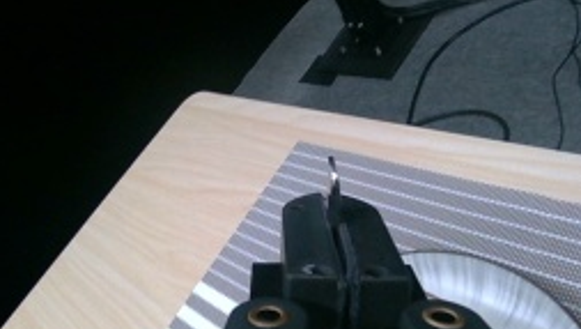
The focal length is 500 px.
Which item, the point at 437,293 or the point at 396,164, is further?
the point at 396,164

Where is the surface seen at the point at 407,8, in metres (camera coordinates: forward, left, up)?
(1.645, -0.373, 0.498)

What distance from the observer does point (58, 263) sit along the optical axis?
0.52m

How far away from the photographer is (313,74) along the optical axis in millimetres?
1673

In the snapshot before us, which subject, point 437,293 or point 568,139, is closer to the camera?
point 437,293

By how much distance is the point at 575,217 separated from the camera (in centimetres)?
29.3

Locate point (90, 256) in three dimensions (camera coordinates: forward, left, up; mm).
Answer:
(500, 206, -95)

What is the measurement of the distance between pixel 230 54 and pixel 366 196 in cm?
102.8

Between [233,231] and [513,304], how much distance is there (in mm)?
233

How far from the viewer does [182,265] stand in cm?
42.6

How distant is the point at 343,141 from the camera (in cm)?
42.7

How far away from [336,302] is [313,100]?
1532mm

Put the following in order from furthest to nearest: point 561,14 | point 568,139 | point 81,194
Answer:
point 561,14 > point 568,139 > point 81,194

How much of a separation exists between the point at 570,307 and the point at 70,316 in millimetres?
414

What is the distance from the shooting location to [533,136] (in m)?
1.14

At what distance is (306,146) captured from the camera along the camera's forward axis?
0.45m

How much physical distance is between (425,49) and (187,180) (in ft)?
3.81

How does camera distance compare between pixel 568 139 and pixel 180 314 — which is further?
pixel 568 139

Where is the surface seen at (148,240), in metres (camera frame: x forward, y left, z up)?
(0.470, 0.137, -0.073)

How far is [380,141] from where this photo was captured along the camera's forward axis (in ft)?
1.33

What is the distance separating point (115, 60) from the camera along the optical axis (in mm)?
1065

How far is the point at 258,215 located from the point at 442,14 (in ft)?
4.36

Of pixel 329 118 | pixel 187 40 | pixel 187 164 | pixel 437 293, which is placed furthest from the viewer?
pixel 187 40
